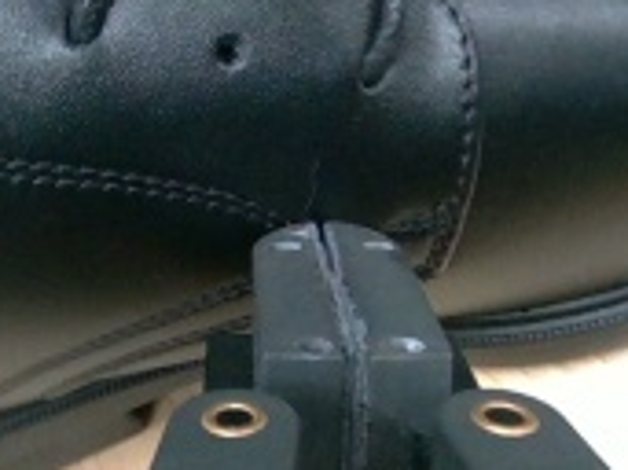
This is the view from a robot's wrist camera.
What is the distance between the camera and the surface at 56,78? I'd estimate 0.09 metres.
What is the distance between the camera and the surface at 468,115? I'd estimate 0.10 metres.
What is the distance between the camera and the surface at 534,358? I'd estimate 0.16 metres.
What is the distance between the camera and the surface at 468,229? I'd estimate 0.11 metres.
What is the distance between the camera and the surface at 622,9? I'd estimate 0.11 metres.
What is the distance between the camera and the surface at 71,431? I'd estimate 0.15 metres.
